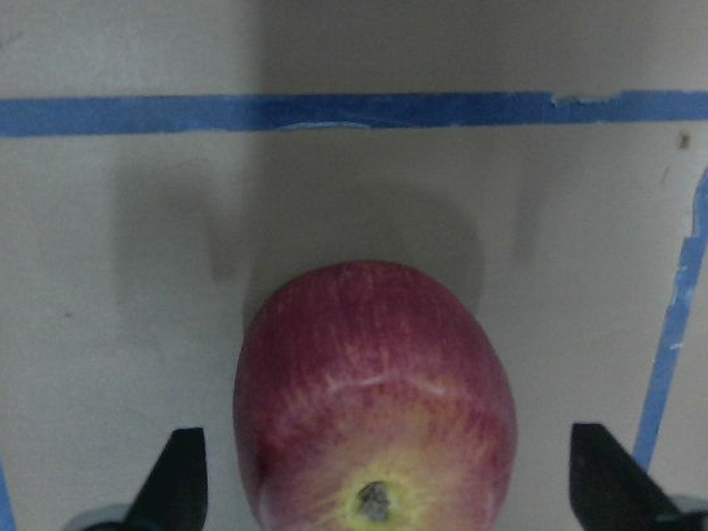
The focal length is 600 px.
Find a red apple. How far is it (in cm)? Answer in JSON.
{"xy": [375, 424], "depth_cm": 13.3}
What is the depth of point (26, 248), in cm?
16.3
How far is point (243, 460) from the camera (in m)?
0.150
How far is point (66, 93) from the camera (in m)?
0.151
